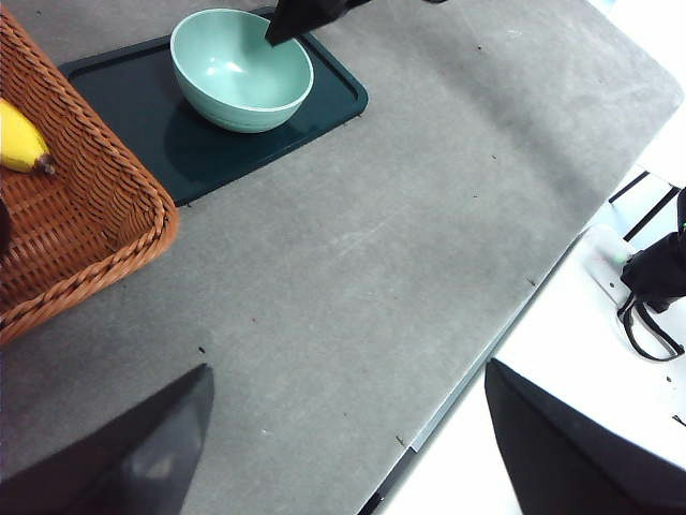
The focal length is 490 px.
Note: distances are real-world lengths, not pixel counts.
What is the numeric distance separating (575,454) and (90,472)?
77mm

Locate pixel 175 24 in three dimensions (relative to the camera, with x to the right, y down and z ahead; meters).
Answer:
(-0.179, -0.238, 0.499)

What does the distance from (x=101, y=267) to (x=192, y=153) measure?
16.5cm

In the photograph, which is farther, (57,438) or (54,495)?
(57,438)

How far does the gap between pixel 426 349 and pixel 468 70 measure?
403mm

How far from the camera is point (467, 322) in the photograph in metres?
0.438

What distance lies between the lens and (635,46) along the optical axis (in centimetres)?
84.6

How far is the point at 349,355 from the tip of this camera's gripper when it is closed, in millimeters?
264

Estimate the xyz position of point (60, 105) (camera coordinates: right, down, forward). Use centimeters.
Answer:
(-19.9, -10.5, 33.5)

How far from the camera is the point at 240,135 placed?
17.71 inches

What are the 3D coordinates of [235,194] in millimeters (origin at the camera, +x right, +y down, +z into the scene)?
(-100, -55, 421)

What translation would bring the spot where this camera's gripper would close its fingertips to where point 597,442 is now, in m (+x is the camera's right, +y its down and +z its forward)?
(0.040, 0.001, -0.041)

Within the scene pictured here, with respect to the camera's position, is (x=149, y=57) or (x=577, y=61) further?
(x=577, y=61)

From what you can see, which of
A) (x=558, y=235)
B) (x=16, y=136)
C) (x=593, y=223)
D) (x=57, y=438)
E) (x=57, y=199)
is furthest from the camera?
(x=593, y=223)

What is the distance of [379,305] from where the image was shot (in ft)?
1.364

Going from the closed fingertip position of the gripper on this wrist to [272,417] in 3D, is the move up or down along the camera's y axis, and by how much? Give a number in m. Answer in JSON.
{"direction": "down", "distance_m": 0.082}

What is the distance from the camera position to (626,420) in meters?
0.446

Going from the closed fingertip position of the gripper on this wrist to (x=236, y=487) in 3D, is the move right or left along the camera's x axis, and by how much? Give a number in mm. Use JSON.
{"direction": "left", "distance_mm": 75}

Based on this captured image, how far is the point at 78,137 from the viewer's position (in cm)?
33.6

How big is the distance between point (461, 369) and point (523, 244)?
0.565 ft

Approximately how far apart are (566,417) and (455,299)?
360 mm

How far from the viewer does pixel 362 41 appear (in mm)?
591

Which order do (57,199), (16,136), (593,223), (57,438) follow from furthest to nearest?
(593,223) → (57,199) → (16,136) → (57,438)

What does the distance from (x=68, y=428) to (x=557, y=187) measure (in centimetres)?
53.7

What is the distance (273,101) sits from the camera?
18.44 inches

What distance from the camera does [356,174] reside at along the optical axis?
1.579ft

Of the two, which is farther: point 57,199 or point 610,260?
point 610,260
